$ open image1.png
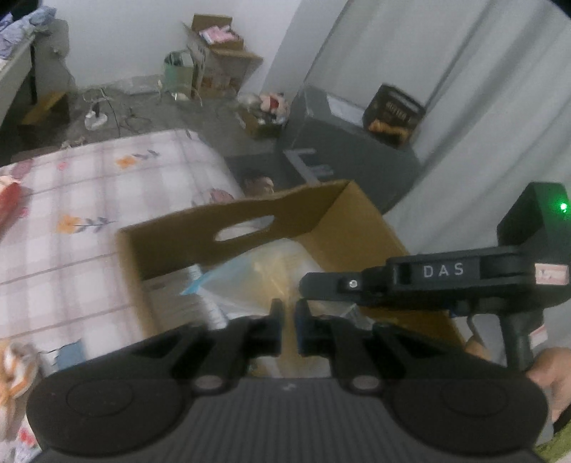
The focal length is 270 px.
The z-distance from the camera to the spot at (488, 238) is 0.94 m.
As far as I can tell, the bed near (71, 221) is 0.27 m from the camera.
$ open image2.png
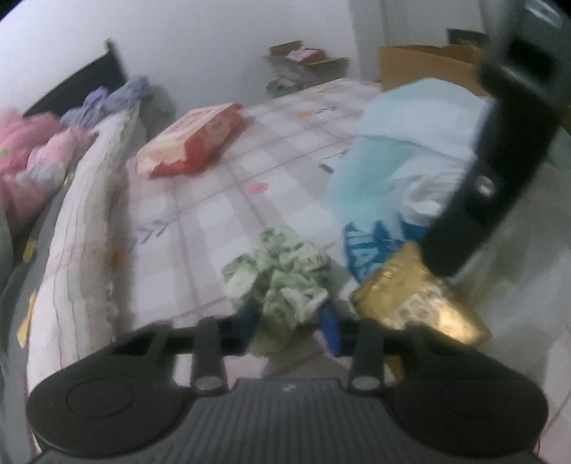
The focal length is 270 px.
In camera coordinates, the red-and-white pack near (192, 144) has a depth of 0.33 m.
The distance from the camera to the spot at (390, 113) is 0.18 m.
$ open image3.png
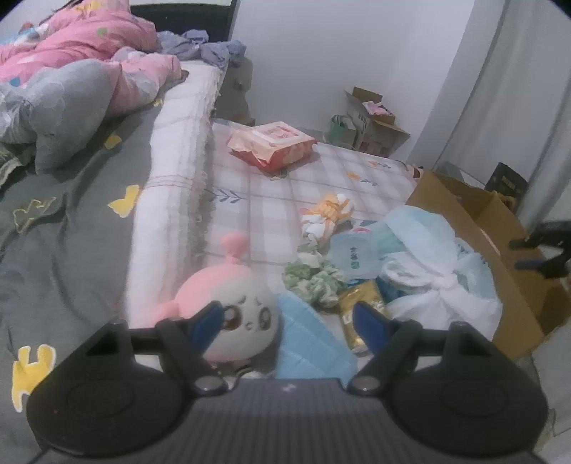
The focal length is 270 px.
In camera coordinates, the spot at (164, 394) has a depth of 0.05 m.
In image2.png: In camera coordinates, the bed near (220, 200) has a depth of 0.29 m.
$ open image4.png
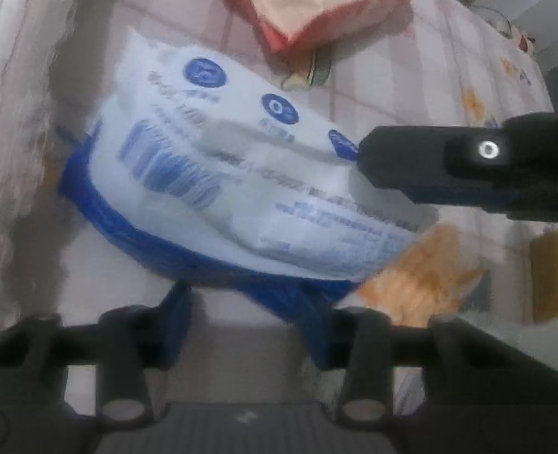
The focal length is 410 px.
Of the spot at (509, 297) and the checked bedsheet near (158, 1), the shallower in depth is the checked bedsheet near (158, 1).
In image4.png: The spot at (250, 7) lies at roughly 0.22 m from the camera.
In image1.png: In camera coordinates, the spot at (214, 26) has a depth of 1.23 m.
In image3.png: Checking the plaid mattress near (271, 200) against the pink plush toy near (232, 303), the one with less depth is the pink plush toy.
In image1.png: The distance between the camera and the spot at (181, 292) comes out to 0.26 m.
